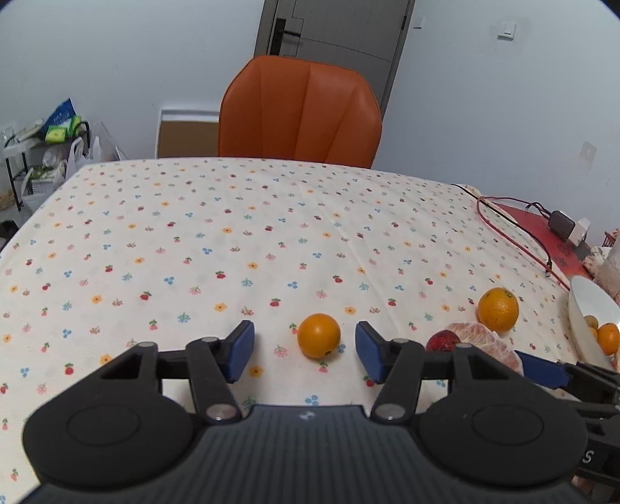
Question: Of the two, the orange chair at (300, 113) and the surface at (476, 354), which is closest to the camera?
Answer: The surface at (476, 354), by the look of it.

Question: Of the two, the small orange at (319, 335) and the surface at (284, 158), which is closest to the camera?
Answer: The small orange at (319, 335), by the look of it.

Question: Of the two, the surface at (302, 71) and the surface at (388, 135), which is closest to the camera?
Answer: The surface at (302, 71), by the look of it.

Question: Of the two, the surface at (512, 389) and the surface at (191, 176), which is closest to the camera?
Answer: The surface at (512, 389), by the look of it.

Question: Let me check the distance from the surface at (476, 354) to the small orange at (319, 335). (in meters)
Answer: About 0.090 meters apart.

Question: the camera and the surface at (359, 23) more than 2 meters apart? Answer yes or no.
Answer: no

